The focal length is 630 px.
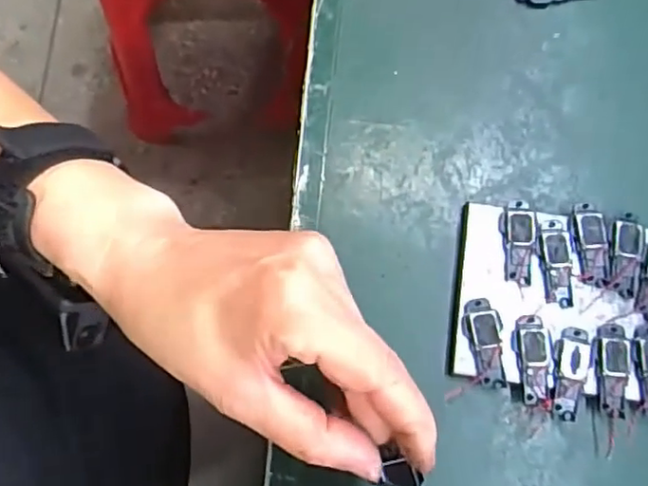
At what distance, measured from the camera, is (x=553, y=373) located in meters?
0.28

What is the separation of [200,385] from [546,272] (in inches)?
6.46

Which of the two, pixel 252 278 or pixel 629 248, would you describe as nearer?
pixel 252 278

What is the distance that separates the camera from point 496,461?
0.28m

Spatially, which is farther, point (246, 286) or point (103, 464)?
point (103, 464)

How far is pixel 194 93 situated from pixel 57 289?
0.86 m

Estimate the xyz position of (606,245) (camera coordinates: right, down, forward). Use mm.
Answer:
(131, 1, 292)

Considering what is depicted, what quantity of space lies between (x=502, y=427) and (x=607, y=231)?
0.10 meters

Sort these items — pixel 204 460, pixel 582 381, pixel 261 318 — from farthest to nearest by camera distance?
1. pixel 204 460
2. pixel 582 381
3. pixel 261 318

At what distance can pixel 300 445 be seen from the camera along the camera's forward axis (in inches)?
8.80

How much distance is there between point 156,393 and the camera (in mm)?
427

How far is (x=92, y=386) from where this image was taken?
419 mm

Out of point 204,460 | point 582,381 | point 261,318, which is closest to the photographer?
point 261,318

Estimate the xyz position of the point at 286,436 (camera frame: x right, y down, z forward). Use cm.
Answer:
(-1.3, 6.9, 22.3)

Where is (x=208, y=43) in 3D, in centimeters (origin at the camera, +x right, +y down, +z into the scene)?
(-20.4, -35.2, 110.9)

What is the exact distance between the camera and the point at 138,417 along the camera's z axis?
1.380 ft

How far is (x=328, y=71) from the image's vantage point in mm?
317

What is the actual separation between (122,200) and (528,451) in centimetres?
20.7

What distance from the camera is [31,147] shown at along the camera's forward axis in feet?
0.82

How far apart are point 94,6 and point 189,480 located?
97.8 cm

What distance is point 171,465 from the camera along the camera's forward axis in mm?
413

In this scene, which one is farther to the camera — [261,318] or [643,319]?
[643,319]

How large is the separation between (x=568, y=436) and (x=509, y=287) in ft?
0.23
